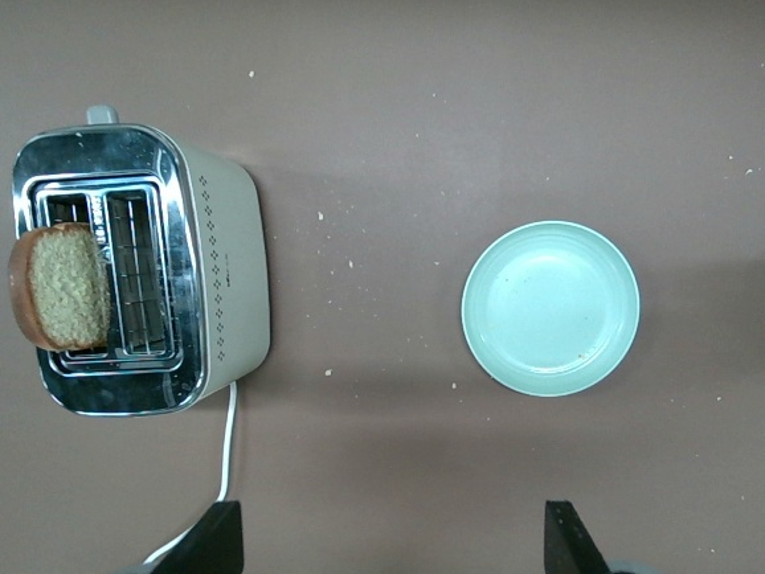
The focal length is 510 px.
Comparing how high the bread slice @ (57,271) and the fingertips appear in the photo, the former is higher.
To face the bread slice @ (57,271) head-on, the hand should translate 28.9 centimeters left and 7.7 centimeters up.
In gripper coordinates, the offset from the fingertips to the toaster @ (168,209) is 20.3 centimeters left, 12.8 centimeters up and 26.7 centimeters forward.
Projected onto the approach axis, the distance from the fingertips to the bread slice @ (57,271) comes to 25.4 centimeters.
